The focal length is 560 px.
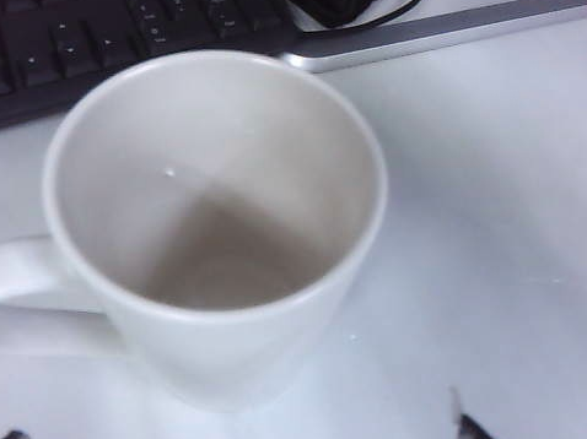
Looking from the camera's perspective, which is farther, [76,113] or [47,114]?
[47,114]

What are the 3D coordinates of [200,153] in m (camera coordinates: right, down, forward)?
(-0.031, -0.022, 0.189)

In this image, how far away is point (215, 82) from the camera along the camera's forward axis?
6.51 inches

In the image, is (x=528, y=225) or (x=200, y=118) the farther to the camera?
(x=528, y=225)

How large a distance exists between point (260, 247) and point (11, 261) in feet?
0.332

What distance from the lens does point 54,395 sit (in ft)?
0.738

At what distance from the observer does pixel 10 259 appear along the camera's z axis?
0.147 meters

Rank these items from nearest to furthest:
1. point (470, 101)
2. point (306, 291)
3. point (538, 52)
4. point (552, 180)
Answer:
point (306, 291), point (552, 180), point (470, 101), point (538, 52)

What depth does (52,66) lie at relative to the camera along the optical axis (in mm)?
281

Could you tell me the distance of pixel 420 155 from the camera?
302 mm

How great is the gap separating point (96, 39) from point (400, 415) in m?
0.236

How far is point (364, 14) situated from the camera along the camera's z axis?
1.141ft

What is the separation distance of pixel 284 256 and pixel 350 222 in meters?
0.074

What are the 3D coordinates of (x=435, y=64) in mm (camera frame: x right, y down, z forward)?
(86, -95, 340)

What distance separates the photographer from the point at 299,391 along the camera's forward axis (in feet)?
0.763

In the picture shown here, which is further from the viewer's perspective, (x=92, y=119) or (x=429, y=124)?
(x=429, y=124)

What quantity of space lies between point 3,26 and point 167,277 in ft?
0.564

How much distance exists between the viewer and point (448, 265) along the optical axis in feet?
0.881

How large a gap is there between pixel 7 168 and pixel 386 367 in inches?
8.08

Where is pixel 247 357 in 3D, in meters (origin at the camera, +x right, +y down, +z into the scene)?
(-0.012, 0.037, 0.150)

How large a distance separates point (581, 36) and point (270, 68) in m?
0.289

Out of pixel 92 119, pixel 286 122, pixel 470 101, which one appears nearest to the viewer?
pixel 92 119

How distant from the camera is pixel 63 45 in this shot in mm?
288
